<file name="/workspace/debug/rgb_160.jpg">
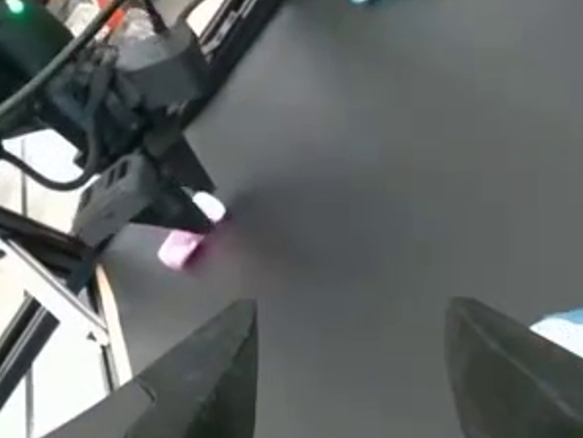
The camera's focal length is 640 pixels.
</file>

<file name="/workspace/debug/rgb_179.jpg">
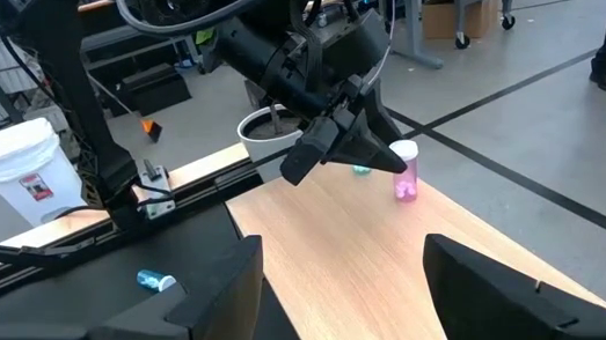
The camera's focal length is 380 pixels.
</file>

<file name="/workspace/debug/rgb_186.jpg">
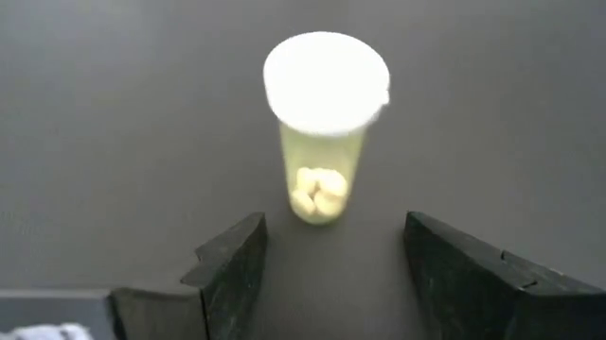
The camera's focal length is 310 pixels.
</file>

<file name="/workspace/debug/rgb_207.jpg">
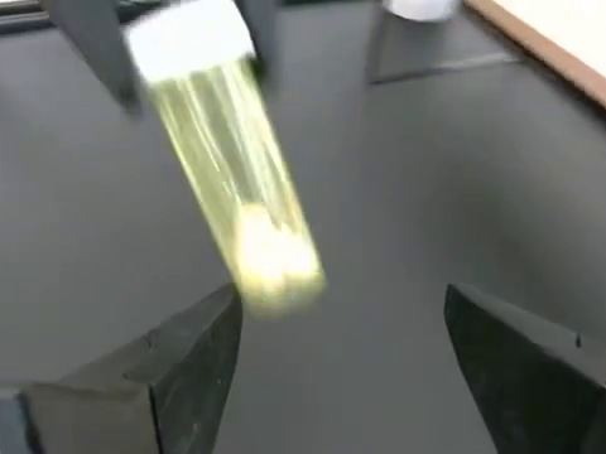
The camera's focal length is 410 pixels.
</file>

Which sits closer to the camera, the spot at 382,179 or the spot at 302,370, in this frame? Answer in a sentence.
The spot at 302,370 is nearer.
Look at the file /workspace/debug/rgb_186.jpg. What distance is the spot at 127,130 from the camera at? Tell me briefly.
13.5cm.
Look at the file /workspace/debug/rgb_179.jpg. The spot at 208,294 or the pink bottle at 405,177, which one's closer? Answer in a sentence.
It's the spot at 208,294.
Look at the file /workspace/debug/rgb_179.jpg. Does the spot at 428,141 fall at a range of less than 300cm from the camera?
yes
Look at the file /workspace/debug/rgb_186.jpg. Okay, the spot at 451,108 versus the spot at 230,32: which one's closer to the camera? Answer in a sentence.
It looks like the spot at 451,108 is nearer.
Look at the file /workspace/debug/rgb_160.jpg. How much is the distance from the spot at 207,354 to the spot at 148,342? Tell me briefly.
Best guess: 44.9cm.
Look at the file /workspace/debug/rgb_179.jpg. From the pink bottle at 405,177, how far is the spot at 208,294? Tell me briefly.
Around 32.6cm, point to point.
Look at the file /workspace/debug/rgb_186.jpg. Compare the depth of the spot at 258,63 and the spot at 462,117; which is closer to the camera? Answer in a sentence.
The spot at 462,117 is closer.
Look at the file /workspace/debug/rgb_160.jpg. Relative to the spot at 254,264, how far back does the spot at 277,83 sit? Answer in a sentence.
The spot at 277,83 is 8.0cm farther back.
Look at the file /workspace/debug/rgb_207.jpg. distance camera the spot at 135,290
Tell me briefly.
Around 29.2cm.
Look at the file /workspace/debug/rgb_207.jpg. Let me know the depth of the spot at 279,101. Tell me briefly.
Roughly 44.5cm from the viewpoint.
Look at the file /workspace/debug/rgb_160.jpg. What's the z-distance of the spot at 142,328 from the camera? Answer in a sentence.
The spot at 142,328 sits about 52.7cm away.
